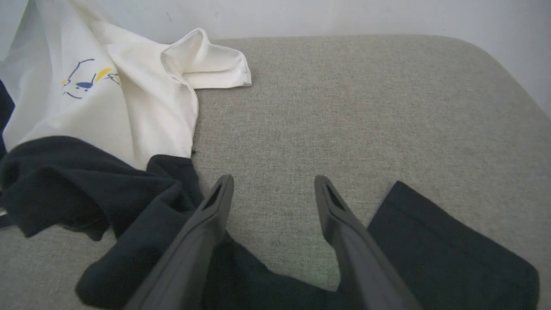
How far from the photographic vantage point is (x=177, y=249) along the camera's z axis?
0.067 metres

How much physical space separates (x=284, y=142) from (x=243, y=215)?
0.073 metres

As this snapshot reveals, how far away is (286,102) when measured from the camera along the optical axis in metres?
0.222

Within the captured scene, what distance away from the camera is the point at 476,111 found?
211mm

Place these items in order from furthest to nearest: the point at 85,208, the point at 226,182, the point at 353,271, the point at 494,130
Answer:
the point at 494,130, the point at 85,208, the point at 226,182, the point at 353,271

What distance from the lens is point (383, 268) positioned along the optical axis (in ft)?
0.201

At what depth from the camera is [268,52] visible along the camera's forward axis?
0.296 meters

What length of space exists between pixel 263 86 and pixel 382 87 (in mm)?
133

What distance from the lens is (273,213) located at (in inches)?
6.14

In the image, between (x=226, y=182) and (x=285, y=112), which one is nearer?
(x=226, y=182)

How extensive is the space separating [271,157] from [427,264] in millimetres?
130

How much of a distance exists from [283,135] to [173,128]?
103mm

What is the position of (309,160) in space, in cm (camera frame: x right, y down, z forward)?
(3.0, 0.6, 17.9)

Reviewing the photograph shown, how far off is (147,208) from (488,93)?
351mm

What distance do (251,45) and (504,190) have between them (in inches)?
13.05

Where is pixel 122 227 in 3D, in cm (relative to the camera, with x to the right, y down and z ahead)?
(-9.3, 4.5, 12.9)

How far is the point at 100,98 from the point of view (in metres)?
0.183

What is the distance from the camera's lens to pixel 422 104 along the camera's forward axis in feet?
0.709

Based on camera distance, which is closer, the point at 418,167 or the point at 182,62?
the point at 418,167

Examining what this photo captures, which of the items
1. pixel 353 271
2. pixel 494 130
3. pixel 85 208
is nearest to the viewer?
pixel 353 271

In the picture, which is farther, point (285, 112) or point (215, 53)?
point (215, 53)

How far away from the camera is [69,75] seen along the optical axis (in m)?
0.223

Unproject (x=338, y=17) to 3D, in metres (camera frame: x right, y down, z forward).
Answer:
(0.128, -0.269, 0.415)
